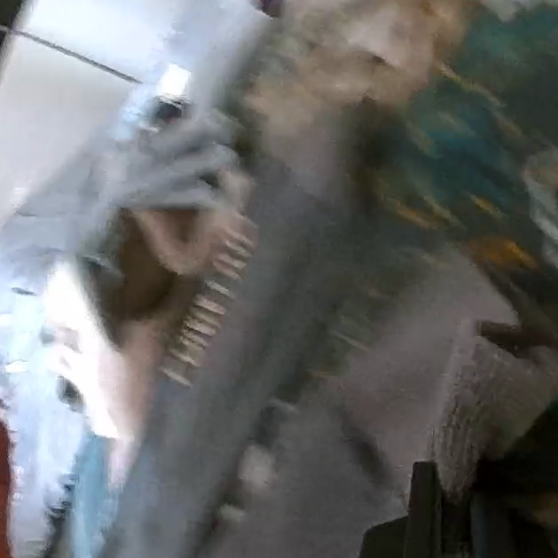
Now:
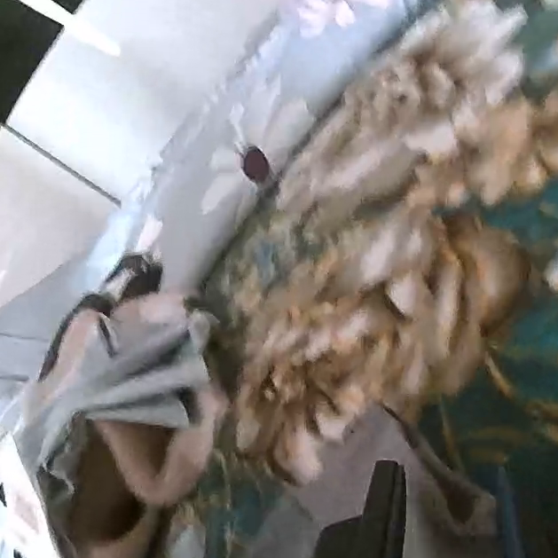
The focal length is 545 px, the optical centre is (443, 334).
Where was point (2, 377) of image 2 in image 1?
[38, 253]
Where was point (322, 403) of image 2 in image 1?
hidden
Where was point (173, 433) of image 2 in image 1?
[199, 211]
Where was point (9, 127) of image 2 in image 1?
[19, 31]
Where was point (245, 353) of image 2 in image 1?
[262, 140]
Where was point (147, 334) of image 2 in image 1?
[177, 136]
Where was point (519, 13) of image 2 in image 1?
out of view
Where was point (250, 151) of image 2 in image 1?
out of view
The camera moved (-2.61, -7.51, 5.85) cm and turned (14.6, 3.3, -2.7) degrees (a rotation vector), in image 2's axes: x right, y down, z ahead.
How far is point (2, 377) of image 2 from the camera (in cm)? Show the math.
Match in image 1: (38, 253)
Lens distortion: too large to triangulate
Estimated depth ≈ 87.1 cm
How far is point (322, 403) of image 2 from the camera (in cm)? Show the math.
Match in image 1: hidden, so can't triangulate
Estimated depth ≈ 28.4 cm
